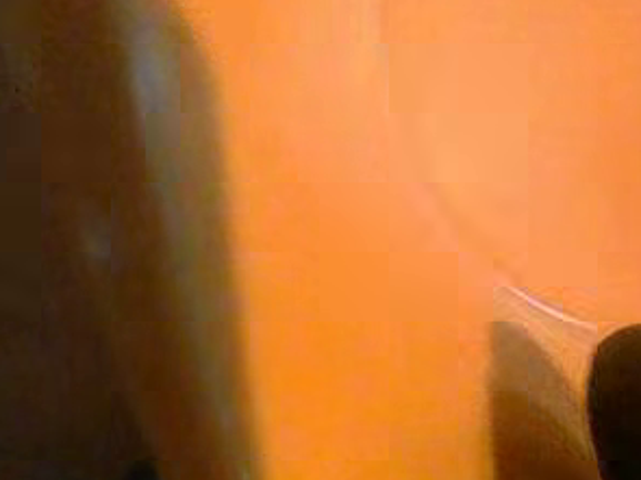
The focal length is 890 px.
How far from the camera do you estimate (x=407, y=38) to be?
115 mm

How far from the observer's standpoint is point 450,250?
0.356 ft

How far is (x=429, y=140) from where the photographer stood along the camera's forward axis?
0.377 feet

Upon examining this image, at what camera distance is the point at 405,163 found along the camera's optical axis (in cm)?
11.0

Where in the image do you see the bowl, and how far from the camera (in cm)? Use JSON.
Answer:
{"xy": [607, 133], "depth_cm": 12.9}

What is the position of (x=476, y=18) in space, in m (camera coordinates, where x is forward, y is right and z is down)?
(0.121, 0.022, -0.030)

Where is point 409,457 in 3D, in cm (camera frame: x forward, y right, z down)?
(7.9, 0.8, 2.0)

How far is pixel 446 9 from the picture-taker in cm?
11.9

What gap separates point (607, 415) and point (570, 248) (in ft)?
0.133

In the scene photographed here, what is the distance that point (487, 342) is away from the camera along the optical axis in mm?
104

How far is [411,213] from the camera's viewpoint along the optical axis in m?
0.105

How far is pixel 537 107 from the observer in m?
0.124
